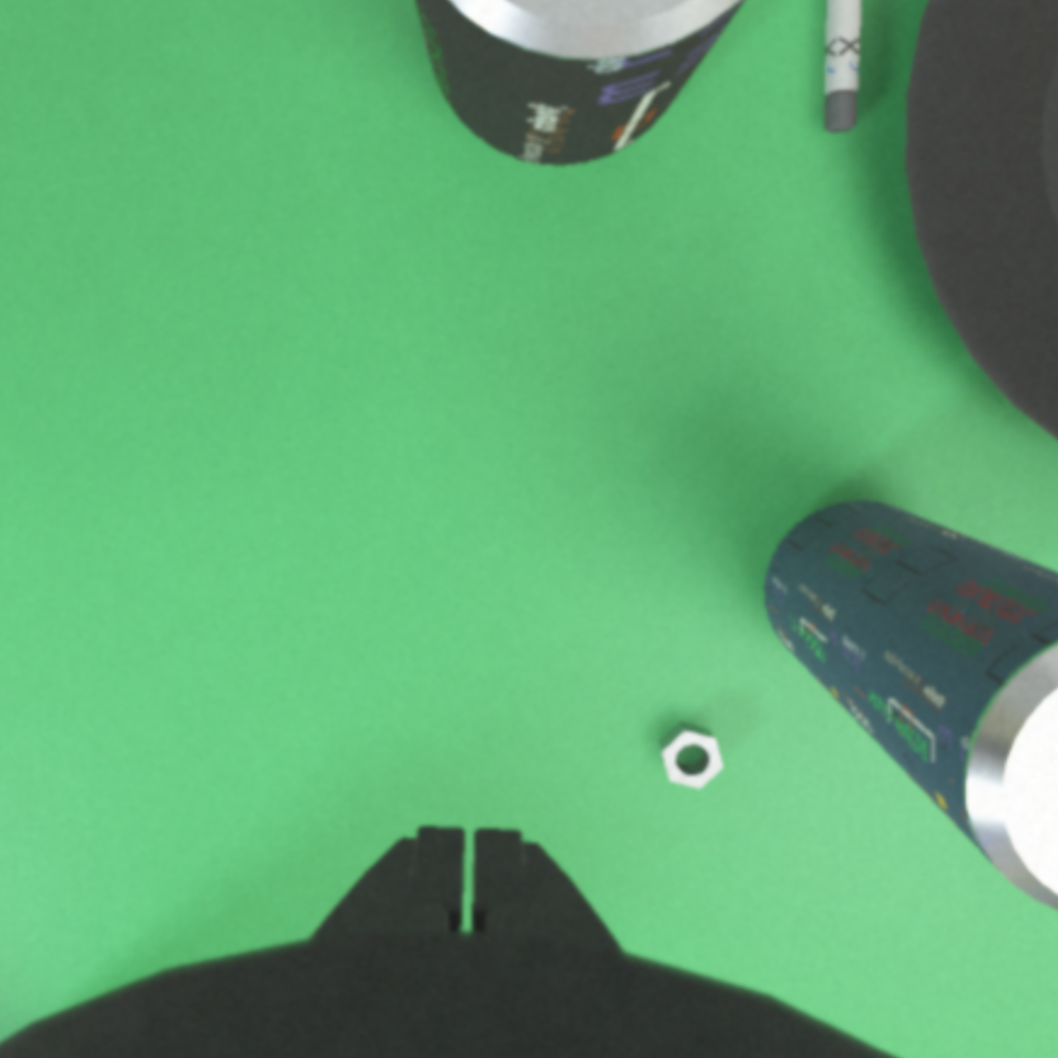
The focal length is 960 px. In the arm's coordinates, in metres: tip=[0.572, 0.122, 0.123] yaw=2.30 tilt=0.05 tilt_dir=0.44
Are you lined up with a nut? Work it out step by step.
Nut: at (695, 770)
Where the gripper would land: (484, 593)
Offset right in the image ≈ 0.067 m
Offset up in the image ≈ -0.052 m
Image right, in the arm's axes = (cos(yaw), sin(yaw)) = (cos(2.30), sin(2.30)) = (-0.666, 0.746)
Image up, in the arm's axes = (-sin(yaw), cos(yaw)) = (-0.746, -0.666)
Move = offset right * image right + offset up * image up = 0.067 * (-0.666, 0.746) + (-0.052) * (-0.746, -0.666) = (-0.006, 0.085) m
Goal = tip + move = (0.572, 0.122) + (-0.006, 0.085) = (0.566, 0.207) m
Distance to move = sqrt((-0.006)^2 + 0.085^2) = 0.085 m
Lined up (within 0.02 m)? 0.085 >= 0.02, so no
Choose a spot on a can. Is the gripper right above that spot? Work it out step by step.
Can: at (1039, 709)
Where the gripper would land: (484, 593)
Offset right in the image ≈ 0.091 m
Offset up in the image ≈ 0.019 m, ignoring height (the point only appears below the landing spot because of the viewpoint)
Image right, in the arm's axes = (cos(yaw), sin(yaw)) = (cos(2.30), sin(2.30)) = (-0.666, 0.746)
Image up, in the arm's axes = (-sin(yaw), cos(yaw)) = (-0.746, -0.666)
Move = offset right * image right + offset up * image up = 0.091 * (-0.666, 0.746) + 0.019 * (-0.746, -0.666) = (-0.075, 0.055) m
Goal = tip + move = (0.572, 0.122) + (-0.075, 0.055) = (0.497, 0.177) m
Distance to move = sqrt((-0.075)^2 + 0.055^2) = 0.093 m
Lined up (within 0.02 m)? 0.093 >= 0.02, so no
